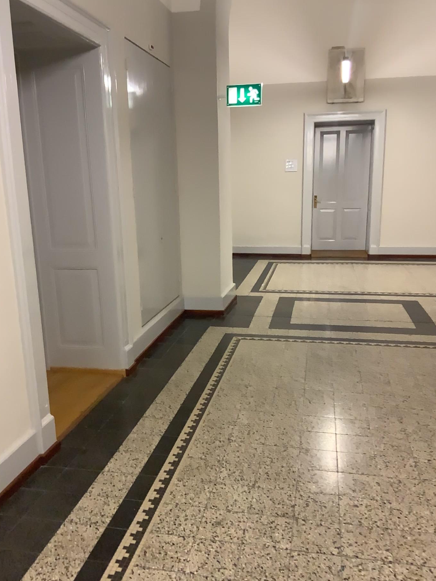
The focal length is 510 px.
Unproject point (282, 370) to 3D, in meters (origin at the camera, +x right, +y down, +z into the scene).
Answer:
(0.50, 0.62, 3.94)

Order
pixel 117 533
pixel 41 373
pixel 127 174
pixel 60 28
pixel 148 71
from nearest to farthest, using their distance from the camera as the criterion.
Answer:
pixel 117 533, pixel 41 373, pixel 60 28, pixel 127 174, pixel 148 71

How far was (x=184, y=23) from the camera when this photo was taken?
4.73m

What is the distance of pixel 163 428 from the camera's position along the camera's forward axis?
306 centimetres

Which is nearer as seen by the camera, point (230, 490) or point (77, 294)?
point (230, 490)

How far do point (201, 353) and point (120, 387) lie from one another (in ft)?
2.90

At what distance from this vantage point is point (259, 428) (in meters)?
3.06

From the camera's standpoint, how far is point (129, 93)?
12.6 ft

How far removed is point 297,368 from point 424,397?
958mm

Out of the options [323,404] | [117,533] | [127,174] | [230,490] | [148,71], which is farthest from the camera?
[148,71]

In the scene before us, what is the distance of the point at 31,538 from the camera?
7.05 feet

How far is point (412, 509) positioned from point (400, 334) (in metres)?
2.61

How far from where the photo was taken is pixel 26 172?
12.2 feet

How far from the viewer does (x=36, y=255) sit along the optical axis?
12.6 feet

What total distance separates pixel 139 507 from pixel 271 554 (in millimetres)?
648

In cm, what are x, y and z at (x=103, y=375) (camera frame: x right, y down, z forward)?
(-86, 64, 386)

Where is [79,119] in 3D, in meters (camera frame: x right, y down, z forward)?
(-0.96, -1.18, 3.53)

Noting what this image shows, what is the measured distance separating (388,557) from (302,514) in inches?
15.6

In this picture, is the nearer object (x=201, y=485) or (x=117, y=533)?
(x=117, y=533)

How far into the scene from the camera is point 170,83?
4.87 meters

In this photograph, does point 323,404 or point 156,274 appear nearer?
point 323,404

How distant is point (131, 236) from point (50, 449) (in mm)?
1724

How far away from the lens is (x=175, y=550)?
206 cm
